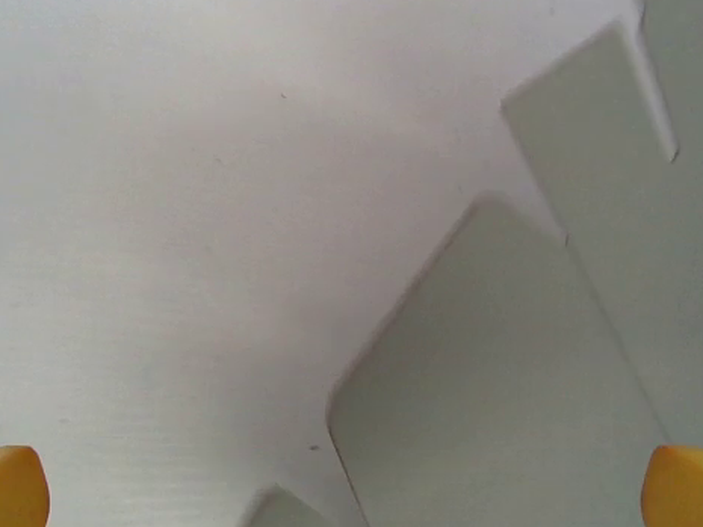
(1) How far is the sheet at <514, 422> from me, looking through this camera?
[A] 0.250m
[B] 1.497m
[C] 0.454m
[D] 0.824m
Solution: A
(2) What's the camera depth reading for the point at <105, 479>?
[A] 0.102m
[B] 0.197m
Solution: B
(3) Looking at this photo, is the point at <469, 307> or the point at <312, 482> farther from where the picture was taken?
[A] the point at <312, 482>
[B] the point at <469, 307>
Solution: B
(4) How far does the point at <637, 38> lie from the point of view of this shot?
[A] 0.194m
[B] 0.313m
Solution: B
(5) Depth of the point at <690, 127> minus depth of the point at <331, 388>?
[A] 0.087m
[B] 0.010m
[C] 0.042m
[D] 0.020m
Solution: A
